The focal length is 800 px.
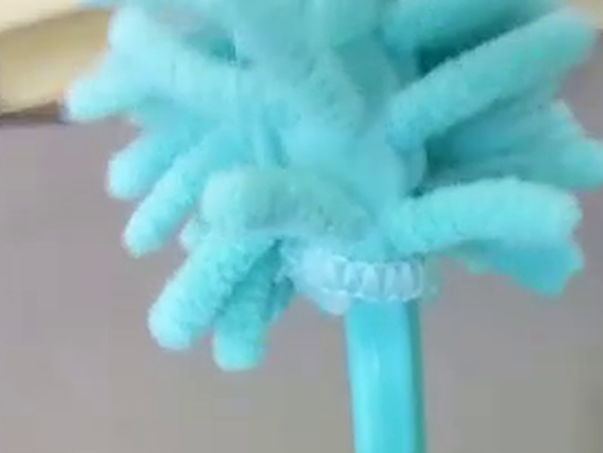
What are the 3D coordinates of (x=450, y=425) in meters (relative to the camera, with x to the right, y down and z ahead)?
(0.105, 0.140, 0.547)

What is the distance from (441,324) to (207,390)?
0.19 meters

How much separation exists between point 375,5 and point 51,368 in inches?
22.75

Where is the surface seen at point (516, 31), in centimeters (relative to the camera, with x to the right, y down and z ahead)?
(3.2, -3.1, 11.8)

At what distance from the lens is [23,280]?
62.6cm

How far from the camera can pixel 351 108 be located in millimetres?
115

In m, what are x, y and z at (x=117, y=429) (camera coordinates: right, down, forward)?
(-0.152, 0.161, 0.623)

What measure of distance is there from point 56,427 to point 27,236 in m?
0.16

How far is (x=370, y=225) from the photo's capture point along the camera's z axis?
4.50 inches

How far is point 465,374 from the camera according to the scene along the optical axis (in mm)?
539

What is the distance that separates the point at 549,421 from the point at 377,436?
44.7 cm

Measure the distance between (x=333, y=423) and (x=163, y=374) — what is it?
13.7 centimetres

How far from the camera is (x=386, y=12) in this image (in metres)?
0.12

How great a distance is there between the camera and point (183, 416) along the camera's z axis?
0.60 metres

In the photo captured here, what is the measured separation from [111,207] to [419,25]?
50.4cm

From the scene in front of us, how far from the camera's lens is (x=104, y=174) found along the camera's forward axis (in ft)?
1.99

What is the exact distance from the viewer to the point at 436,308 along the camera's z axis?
1.767ft

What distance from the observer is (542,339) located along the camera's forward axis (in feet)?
1.71
